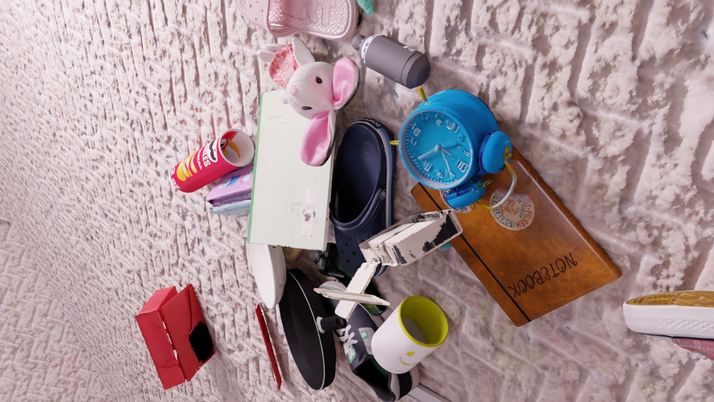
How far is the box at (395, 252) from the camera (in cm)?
65.4
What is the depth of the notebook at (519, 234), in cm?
65.3
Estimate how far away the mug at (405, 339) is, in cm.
78.4
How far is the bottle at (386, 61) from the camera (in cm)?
64.9
